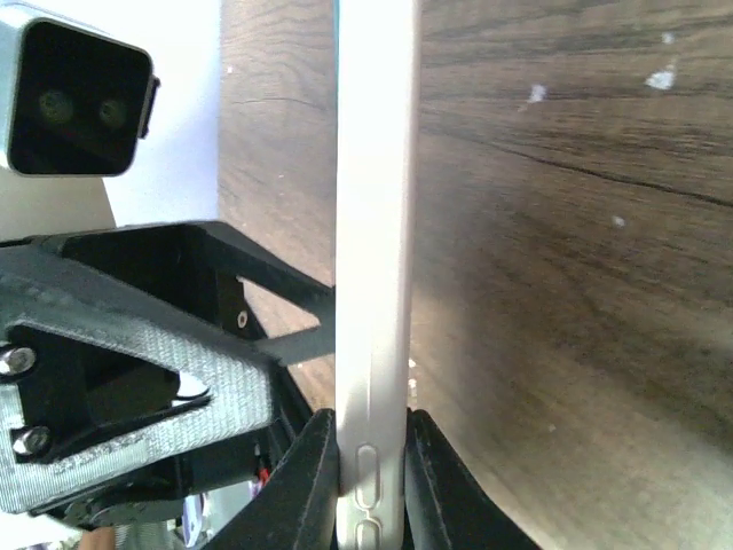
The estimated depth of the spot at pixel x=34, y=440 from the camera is 11 centimetres.
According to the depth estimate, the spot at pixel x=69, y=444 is 12 centimetres from the camera.
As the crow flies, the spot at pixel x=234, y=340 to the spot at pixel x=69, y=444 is 5 centimetres.
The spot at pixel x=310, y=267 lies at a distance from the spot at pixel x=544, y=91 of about 18 centimetres.
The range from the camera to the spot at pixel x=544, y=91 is 12 centimetres.
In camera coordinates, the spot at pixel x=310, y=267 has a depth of 28 centimetres.
